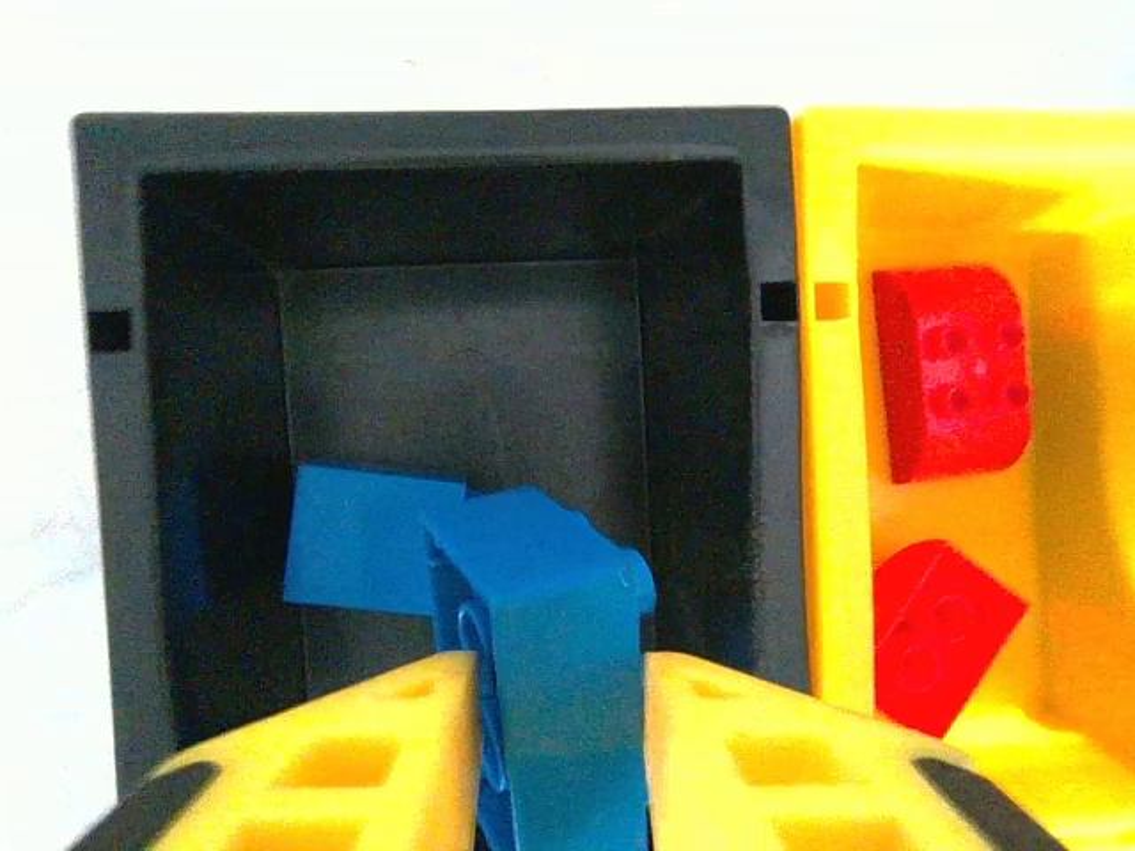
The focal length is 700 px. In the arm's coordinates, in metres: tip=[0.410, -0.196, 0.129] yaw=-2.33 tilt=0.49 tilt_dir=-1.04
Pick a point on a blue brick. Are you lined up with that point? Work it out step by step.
Blue brick: at (555, 656)
Going straight down, the gripper lands at: (563, 691)
Offset right in the image ≈ -0.003 m
Offset up in the image ≈ 0.007 m
Image right, in the arm's axes = (cos(yaw), sin(yaw)) = (cos(-2.33), sin(-2.33)) = (-0.688, -0.725)
Image up, in the arm's axes = (-sin(yaw), cos(yaw)) = (0.725, -0.688)
Move = offset right × image right + offset up × image up = -0.003 × (-0.688, -0.725) + 0.007 × (0.725, -0.688) = (0.007, -0.003) m
Target = tip + move = (0.410, -0.196) + (0.007, -0.003) = (0.417, -0.199) m
Length of the move = √(0.007² + (-0.003)²) = 0.008 m
Lined up (within 0.02 m)? 0.008 < 0.02, so yes
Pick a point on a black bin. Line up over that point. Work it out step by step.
Black bin: at (107, 444)
Going straight down, the gripper lands at: (563, 691)
Offset right in the image ≈ -0.070 m
Offset up in the image ≈ 0.033 m
Image right, in the arm's axes = (cos(yaw), sin(yaw)) = (cos(-2.33), sin(-2.33)) = (-0.688, -0.725)
Image up, in the arm's axes = (-sin(yaw), cos(yaw)) = (0.725, -0.688)
Move = offset right × image right + offset up × image up = -0.070 × (-0.688, -0.725) + 0.033 × (0.725, -0.688) = (0.072, 0.028) m
Target = tip + move = (0.410, -0.196) + (0.072, 0.028) = (0.482, -0.168) m
Length of the move = √(0.072² + 0.028²) = 0.077 m
Lined up to begin with (within 0.02 m)? 0.077 ≥ 0.02, so no
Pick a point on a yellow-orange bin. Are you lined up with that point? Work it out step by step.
Yellow-orange bin: at (825, 213)
Going straight down, the gripper lands at: (563, 691)
Offset right in the image ≈ 0.051 m
Offset up in the image ≈ 0.073 m
Image right, in the arm's axes = (cos(yaw), sin(yaw)) = (cos(-2.33), sin(-2.33)) = (-0.688, -0.725)
Image up, in the arm's axes = (-sin(yaw), cos(yaw)) = (0.725, -0.688)
Move = offset right × image right + offset up × image up = 0.051 × (-0.688, -0.725) + 0.073 × (0.725, -0.688) = (0.018, -0.087) m
Target = tip + move = (0.410, -0.196) + (0.018, -0.087) = (0.428, -0.283) m
Length of the move = √(0.018² + (-0.087)²) = 0.089 m
Lined up (within 0.02 m)? 0.089 ≥ 0.02, so no
